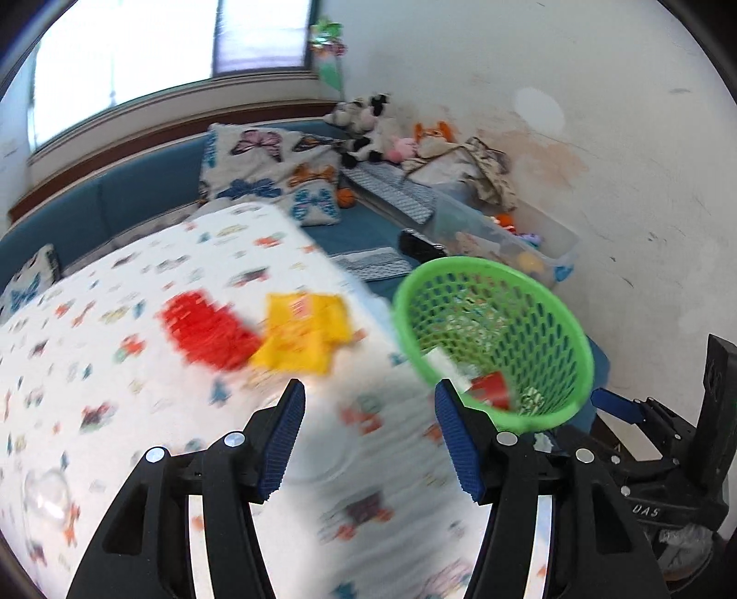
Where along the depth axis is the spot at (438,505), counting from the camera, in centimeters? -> ~17.1 centimeters
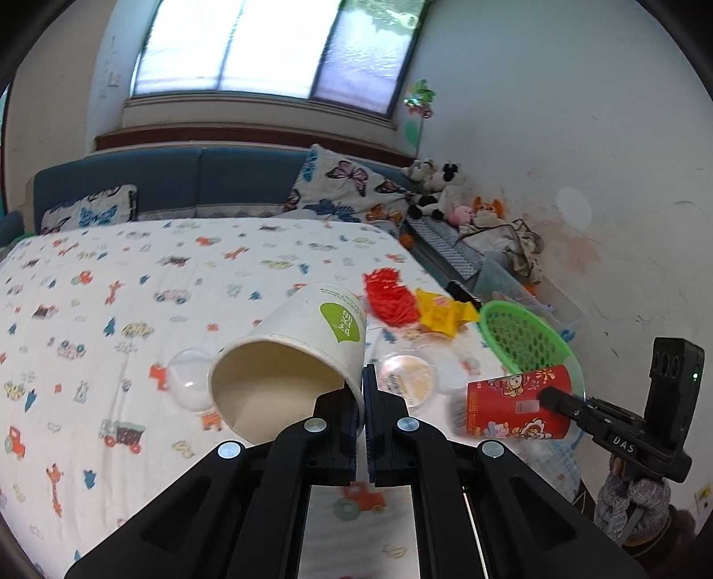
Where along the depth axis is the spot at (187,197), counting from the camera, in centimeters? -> ~101.5 centimeters
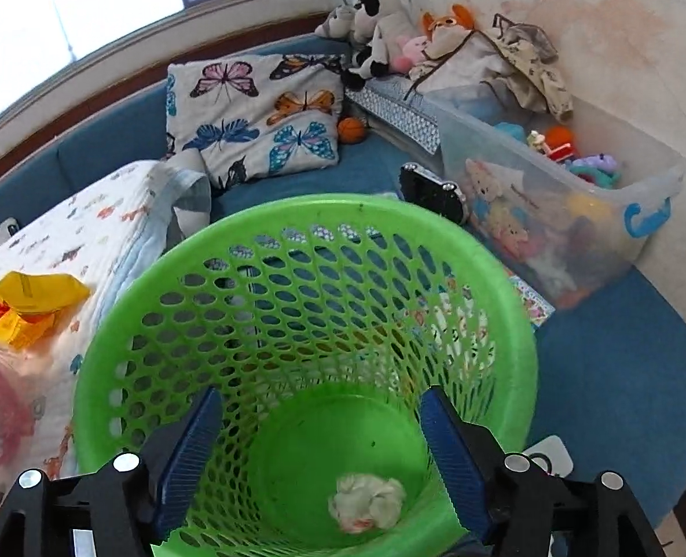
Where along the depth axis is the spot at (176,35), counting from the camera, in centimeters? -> ~137.9 centimeters
